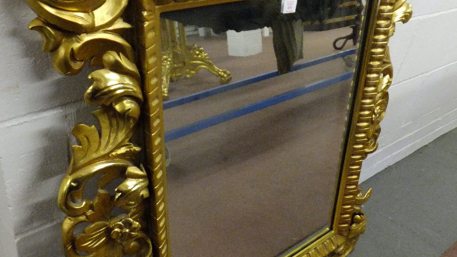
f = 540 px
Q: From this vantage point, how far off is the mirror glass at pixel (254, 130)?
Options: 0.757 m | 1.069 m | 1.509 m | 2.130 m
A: 1.069 m
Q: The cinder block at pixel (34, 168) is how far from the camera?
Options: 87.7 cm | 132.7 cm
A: 87.7 cm
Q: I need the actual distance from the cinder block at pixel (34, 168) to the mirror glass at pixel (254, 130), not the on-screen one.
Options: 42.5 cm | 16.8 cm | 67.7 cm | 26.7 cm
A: 42.5 cm
